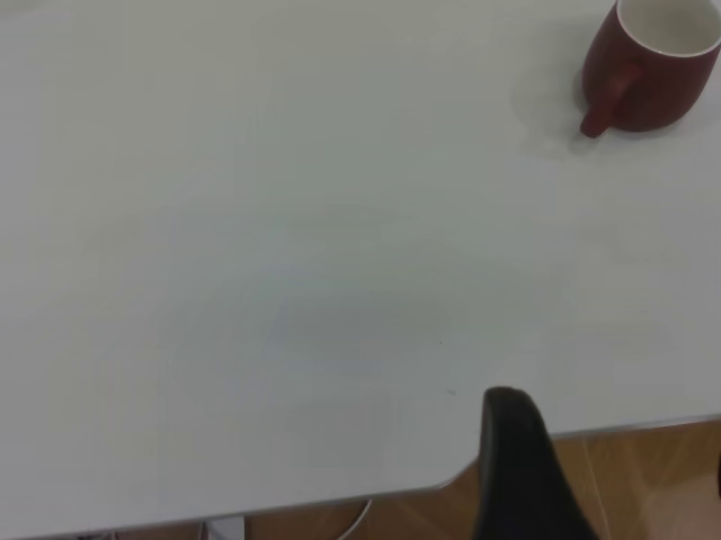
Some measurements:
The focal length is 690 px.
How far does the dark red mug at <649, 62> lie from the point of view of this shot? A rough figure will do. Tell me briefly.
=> 50 cm from the camera.
